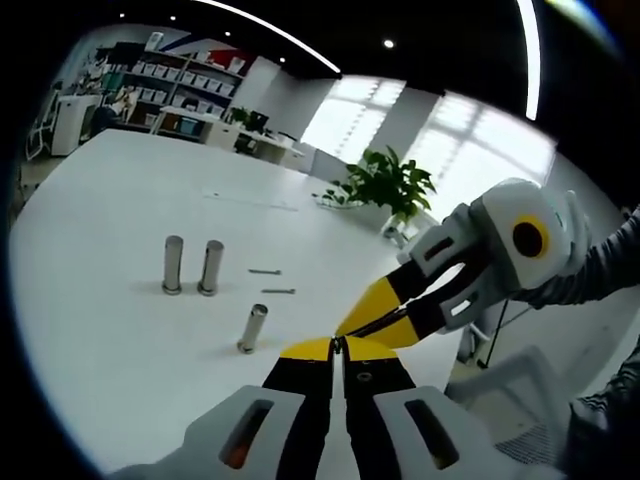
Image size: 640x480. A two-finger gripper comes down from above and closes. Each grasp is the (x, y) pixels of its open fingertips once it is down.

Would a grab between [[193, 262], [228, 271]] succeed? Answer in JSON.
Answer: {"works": true}

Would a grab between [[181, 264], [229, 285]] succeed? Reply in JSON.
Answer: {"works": false, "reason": "slips"}

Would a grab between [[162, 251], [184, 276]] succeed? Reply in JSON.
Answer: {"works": true}

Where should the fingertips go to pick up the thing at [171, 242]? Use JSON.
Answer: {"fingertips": [[154, 262], [190, 266]]}

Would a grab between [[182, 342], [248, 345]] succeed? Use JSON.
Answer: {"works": false, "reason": "finger_hits_object"}

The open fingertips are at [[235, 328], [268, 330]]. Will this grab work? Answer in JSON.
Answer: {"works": true}

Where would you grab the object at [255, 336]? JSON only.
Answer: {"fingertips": [[234, 321], [269, 337]]}

